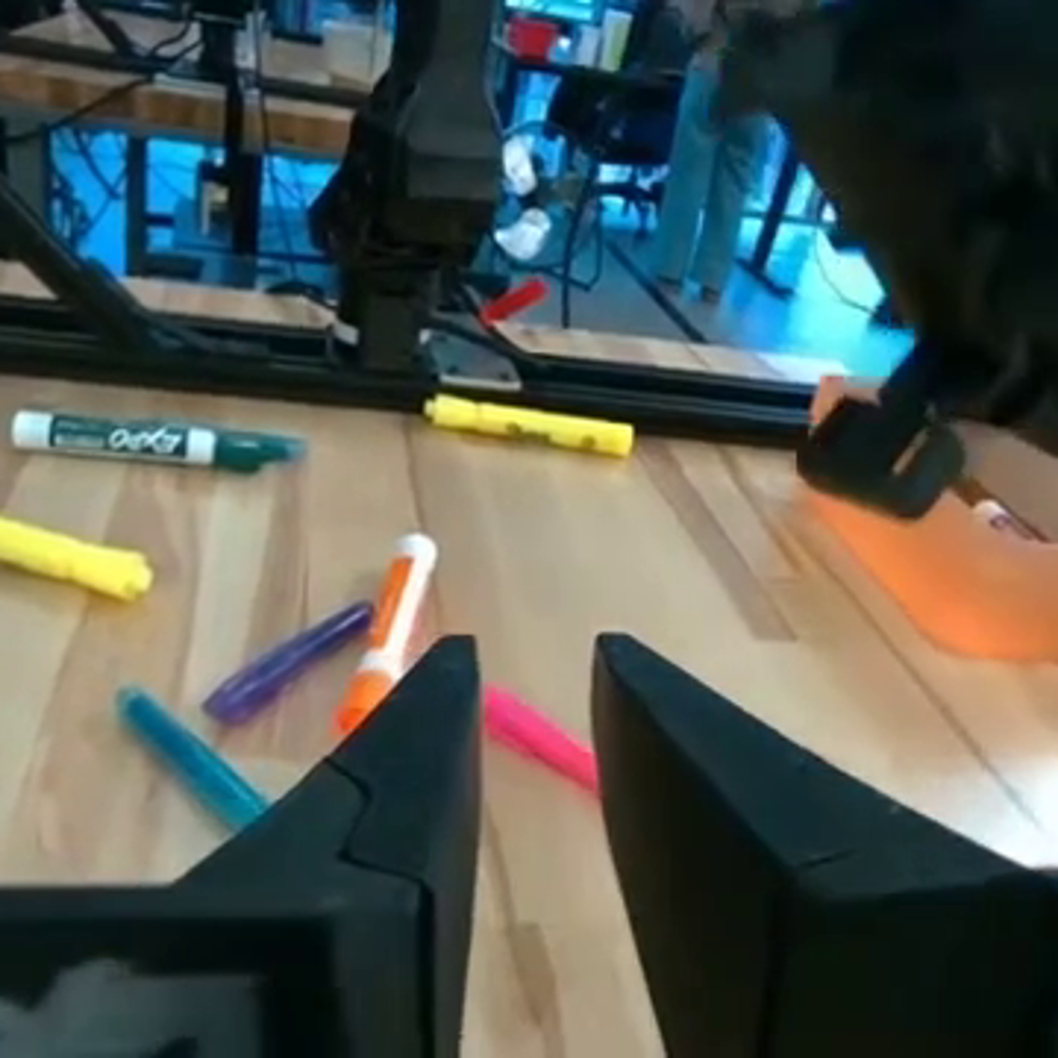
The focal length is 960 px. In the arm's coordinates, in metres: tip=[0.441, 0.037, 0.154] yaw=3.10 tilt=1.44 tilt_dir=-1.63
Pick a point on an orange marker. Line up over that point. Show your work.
Orange marker: at (383, 636)
Where the gripper would land: below the image
Gap right in the image ≈ -0.023 m
Gap up in the image ≈ 0.207 m
Image right, in the arm's axes = (cos(yaw), sin(yaw)) = (cos(3.10), sin(3.10)) = (-0.999, 0.042)
Image up, in the arm's axes = (-sin(yaw), cos(yaw)) = (-0.042, -0.999)
Move = gap right * image right + gap up * image up = -0.023 * (-0.999, 0.042) + 0.207 * (-0.042, -0.999) = (0.014, -0.208) m
New position = tip + move = (0.441, 0.037) + (0.014, -0.208) = (0.455, -0.171) m
Distance to move = sqrt(0.014^2 + (-0.208)^2) = 0.208 m
Lined up before moving (within 0.02 m)? 0.208 >= 0.02, so no
